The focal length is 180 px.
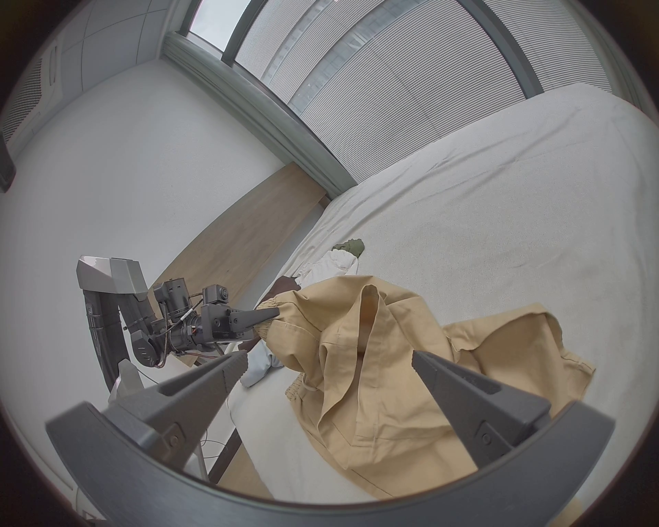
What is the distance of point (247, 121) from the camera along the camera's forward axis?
112.3cm

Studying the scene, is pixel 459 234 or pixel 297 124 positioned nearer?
pixel 459 234

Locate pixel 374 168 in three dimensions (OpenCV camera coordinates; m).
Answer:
(0.339, -0.700, 1.198)

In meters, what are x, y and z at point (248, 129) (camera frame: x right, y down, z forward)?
(-0.670, -1.118, 1.195)

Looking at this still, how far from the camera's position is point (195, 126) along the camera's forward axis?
0.911 meters

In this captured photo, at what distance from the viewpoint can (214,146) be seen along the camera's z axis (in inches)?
39.37

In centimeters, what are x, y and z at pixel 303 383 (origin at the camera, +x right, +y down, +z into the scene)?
(-4.8, 22.1, 29.2)

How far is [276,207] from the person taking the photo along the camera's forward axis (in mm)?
1142

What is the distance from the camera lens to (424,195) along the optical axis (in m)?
0.474

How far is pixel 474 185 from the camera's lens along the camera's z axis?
1.096ft

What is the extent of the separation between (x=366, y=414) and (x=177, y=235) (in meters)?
1.124

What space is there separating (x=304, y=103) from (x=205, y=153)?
797 millimetres

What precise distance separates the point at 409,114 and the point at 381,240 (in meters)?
0.981

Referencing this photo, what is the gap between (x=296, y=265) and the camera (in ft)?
2.835

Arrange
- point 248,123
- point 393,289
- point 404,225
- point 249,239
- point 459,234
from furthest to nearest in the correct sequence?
point 248,123 → point 249,239 → point 404,225 → point 459,234 → point 393,289

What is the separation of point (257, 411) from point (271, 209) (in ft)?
3.529

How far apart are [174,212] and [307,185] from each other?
3.114 ft

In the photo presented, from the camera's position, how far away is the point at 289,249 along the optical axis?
3.841ft

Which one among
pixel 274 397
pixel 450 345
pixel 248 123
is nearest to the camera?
pixel 450 345

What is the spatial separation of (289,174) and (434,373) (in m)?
1.449

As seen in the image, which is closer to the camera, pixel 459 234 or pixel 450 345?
pixel 450 345

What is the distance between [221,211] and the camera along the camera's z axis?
38.55 inches
